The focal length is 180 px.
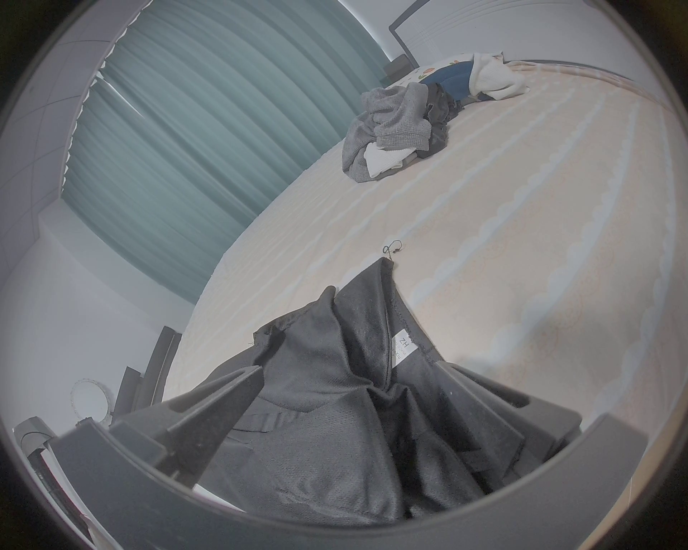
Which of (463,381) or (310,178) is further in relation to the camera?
(310,178)

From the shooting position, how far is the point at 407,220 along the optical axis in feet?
0.698

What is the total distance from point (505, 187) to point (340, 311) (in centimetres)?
21.6

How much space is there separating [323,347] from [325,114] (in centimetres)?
158.3

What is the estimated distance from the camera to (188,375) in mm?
434

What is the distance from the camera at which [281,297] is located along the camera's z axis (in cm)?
30.0

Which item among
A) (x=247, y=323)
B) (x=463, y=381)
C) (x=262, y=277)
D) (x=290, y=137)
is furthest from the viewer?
(x=290, y=137)

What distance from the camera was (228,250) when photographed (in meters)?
1.309

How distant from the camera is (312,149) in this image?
1268 millimetres

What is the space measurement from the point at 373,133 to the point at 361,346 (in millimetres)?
394

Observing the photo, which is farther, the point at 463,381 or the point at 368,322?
the point at 368,322

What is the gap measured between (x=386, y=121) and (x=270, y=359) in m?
0.395

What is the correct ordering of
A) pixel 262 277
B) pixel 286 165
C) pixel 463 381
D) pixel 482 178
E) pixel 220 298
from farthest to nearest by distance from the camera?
pixel 286 165
pixel 220 298
pixel 262 277
pixel 482 178
pixel 463 381

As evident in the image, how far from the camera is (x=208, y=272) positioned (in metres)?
1.826

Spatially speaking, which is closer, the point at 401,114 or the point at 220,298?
the point at 401,114

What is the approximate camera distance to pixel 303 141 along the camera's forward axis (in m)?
1.218

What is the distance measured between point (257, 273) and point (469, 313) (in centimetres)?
47.2

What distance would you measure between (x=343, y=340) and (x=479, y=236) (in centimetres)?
15.3

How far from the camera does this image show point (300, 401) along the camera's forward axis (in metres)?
0.144

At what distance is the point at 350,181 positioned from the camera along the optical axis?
414 millimetres

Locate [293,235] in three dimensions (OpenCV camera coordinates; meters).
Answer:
(-0.123, -0.097, 0.439)

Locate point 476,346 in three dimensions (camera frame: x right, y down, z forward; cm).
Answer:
(8.8, 4.7, 10.2)

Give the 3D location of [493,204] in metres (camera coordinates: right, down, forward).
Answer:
(0.147, -0.069, 0.145)
